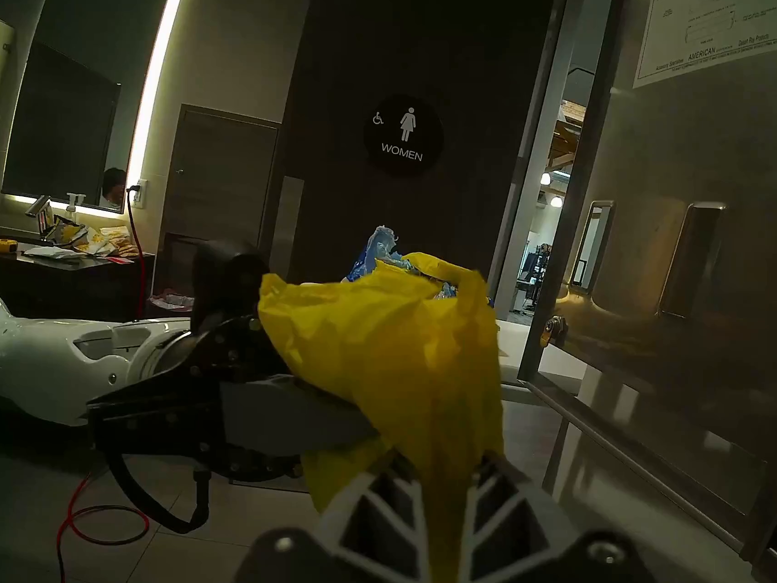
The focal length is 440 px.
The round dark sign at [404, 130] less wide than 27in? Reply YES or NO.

YES

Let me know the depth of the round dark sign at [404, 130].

The camera is separated from the round dark sign at [404, 130] by 64.0in.

